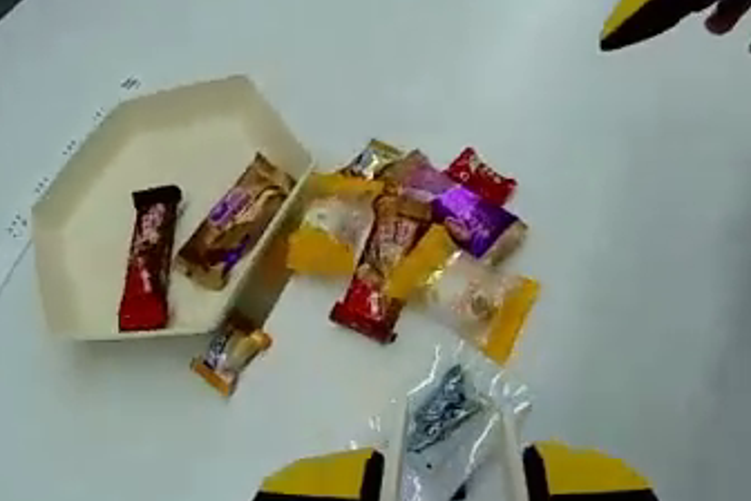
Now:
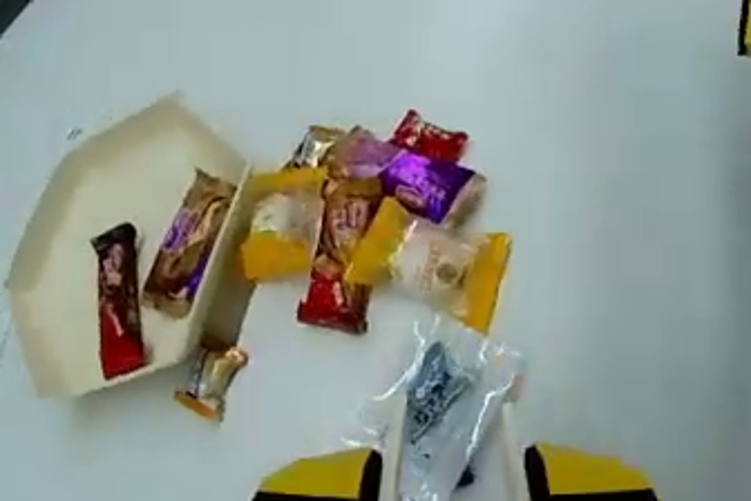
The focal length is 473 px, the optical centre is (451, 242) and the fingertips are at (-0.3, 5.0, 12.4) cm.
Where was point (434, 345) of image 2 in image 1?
[454, 367]
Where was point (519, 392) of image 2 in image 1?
[524, 420]
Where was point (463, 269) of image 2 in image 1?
[494, 305]
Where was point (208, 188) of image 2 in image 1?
[265, 174]
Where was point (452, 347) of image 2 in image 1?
[471, 372]
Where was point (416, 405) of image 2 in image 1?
[426, 418]
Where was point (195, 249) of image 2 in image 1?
[241, 228]
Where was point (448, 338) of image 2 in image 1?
[467, 363]
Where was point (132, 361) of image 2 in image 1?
[153, 319]
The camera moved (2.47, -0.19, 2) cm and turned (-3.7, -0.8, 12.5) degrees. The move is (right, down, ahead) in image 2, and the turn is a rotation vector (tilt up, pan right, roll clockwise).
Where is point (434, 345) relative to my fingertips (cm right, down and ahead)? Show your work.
Match in image 1: (454, 367)
Lens distortion: small
With the camera's turn undone = (454, 367) rotated by (3.7, 0.8, -12.5) degrees = (484, 331)
Shift in x = 484 - 434 = 50 px
Pixels from centre = 484 - 451 = 33 px
Depth = (focal length * move right - pixels from centre * move ahead) / shift = (473 * 2.47 - 33 * 2) / 50 = (1168.31 - 66) / 50 = 1102.31 / 50 = 22.0 cm
Right of the camera = (x - centre x) * depth / focal length = (434 - 451) * 22.0 / 473 = -0.8 cm
Down from the camera = (y - centre y) * depth / focal length = (345 - 242) * 22.0 / 473 = 4.8 cm
From the fingertips = (right, down, depth) - fingertips = (-0.8, 4.8, 22.0) - (-0.3, 5.0, 12.4) = (-0.5, -0.2, 9.6) cm
Is that point where the fingertips would close? no
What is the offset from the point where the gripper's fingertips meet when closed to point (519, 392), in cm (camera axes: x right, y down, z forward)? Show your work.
Match in image 1: (524, 420)
Lens distortion: too large to triangulate
Estimated depth: about 20.7 cm
Right of the camera: about 3.1 cm
Down from the camera: about 6.9 cm
From the fingertips = (right, down, depth) - fingertips = (3.1, 6.9, 20.7) - (-0.3, 5.0, 12.4) = (3.4, 1.9, 8.3) cm
Is that point where the fingertips would close? no
